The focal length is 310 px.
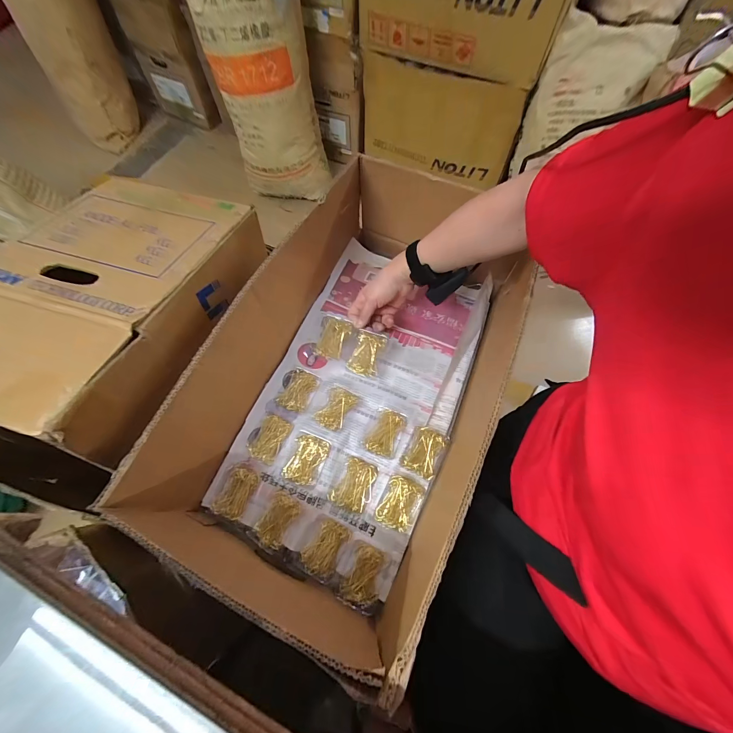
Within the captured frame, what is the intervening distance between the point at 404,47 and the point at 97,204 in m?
1.138

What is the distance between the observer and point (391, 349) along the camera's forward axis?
22.59 inches

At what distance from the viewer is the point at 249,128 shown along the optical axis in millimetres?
1242

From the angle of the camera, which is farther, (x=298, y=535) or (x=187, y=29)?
(x=187, y=29)

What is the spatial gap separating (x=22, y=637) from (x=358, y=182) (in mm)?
632

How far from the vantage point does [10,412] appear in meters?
0.343

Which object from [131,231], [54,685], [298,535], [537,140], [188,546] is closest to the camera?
[54,685]

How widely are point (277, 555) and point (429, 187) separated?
0.596m

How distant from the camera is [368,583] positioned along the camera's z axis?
439 millimetres

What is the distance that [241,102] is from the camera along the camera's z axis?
1175 millimetres

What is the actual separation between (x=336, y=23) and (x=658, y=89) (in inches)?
43.33

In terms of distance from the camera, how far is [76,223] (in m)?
0.534

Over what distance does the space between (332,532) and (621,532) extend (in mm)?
367

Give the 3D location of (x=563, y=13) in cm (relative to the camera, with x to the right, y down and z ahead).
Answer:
(57.2, -102.5, 91.2)

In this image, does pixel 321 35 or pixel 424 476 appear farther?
pixel 321 35

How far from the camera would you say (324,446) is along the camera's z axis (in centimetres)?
48.4

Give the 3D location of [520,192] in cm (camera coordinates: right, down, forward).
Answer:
(16.4, -18.5, 33.5)

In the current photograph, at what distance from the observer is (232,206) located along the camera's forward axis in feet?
1.885

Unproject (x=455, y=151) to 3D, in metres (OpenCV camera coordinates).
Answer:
(0.352, -0.852, 1.247)

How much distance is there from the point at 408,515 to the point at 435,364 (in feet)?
0.826

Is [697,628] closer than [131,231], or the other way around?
[697,628]

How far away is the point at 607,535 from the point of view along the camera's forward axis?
8.06 inches

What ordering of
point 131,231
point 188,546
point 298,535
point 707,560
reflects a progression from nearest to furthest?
point 707,560 < point 188,546 < point 298,535 < point 131,231
